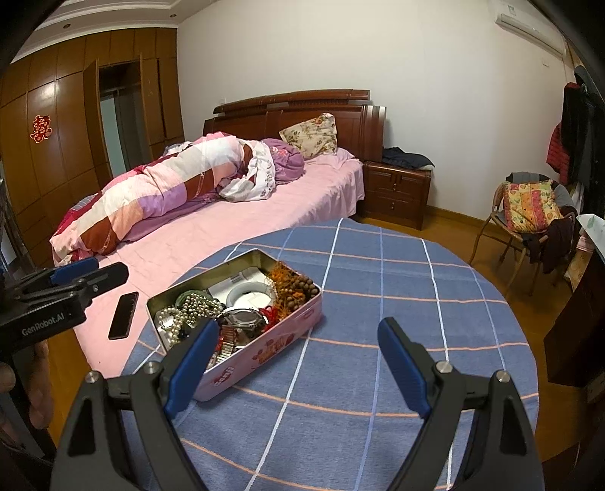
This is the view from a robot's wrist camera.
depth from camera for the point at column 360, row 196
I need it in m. Depth: 1.630 m.
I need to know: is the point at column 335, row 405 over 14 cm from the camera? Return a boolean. true
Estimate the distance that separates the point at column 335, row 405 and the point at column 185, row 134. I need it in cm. Straight line: 360.4 cm.
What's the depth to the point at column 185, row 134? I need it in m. Around 2.751 m.
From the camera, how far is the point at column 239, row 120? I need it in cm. The depth is 209.4 cm.
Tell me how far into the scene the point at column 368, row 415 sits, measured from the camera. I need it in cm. About 18.9 cm from the camera.
